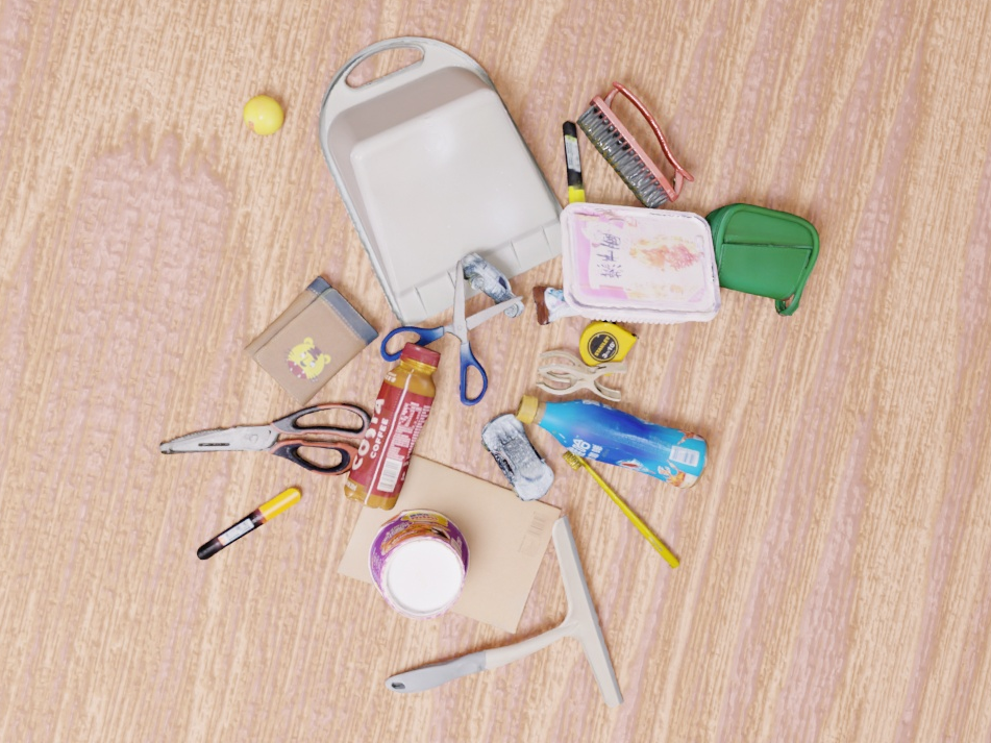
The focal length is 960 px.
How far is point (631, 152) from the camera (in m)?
1.040
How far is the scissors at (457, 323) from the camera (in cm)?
103.0
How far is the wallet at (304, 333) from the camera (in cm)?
101.8
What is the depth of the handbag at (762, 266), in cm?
110.7
